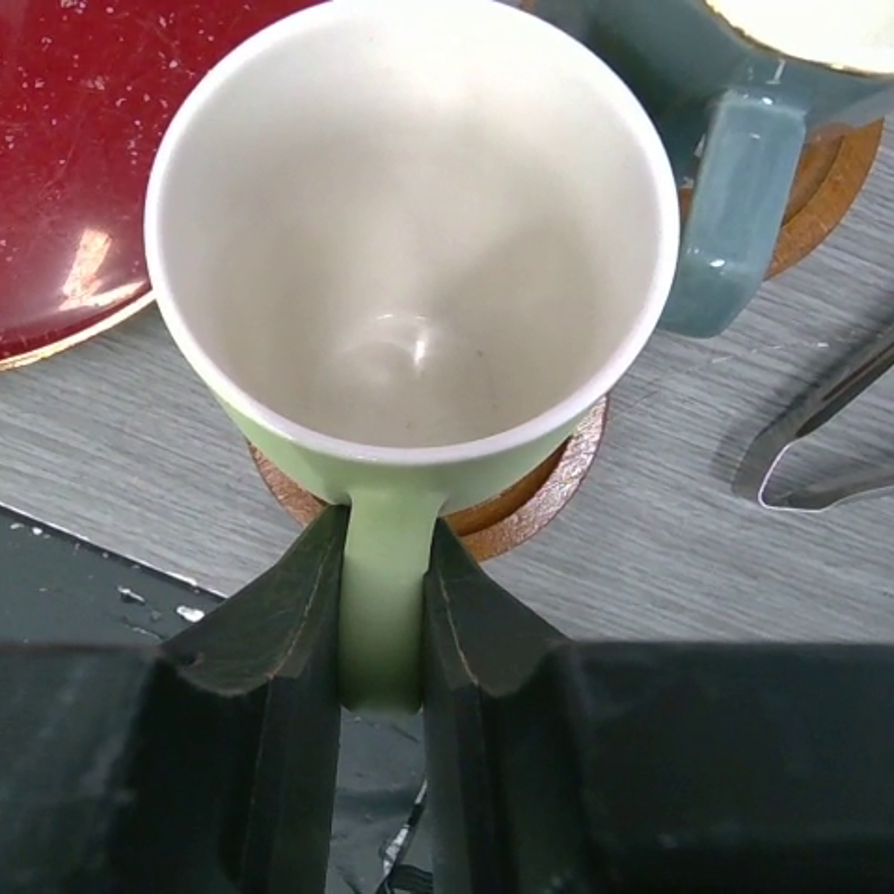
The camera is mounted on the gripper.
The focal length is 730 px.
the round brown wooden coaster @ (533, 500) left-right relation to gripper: right
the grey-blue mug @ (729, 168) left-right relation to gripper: right
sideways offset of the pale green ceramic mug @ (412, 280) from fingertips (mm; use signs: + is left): -6
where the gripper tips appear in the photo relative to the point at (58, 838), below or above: above
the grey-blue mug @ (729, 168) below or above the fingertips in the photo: above
